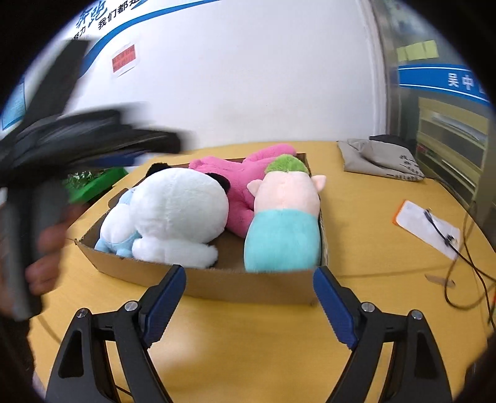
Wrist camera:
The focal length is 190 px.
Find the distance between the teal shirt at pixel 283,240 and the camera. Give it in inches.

Around 7.8 in.

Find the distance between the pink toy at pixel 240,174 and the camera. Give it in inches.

Around 14.5 in.

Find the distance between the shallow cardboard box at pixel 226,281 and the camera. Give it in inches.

Around 8.1 in.

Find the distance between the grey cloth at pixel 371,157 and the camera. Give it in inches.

Around 20.2 in.

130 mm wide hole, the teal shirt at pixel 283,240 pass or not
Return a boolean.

True

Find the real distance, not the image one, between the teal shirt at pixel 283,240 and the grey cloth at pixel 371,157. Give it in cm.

About 52.5 cm, straight-line.

